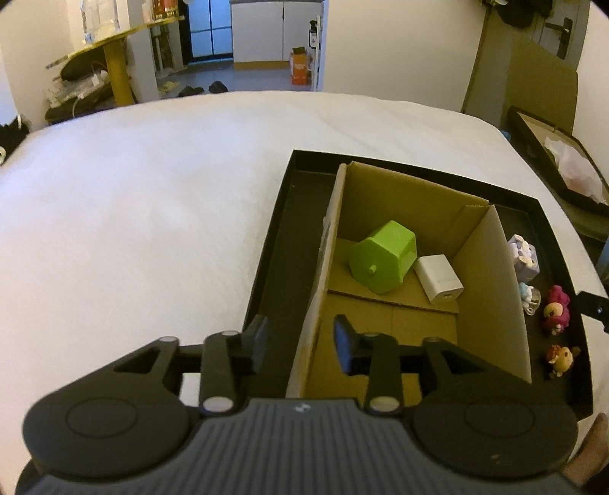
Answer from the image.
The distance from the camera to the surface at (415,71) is 133 cm.
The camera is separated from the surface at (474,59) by 117 cm.
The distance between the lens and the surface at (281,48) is 221 cm.
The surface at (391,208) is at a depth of 26 cm.
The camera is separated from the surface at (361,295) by 26 cm.
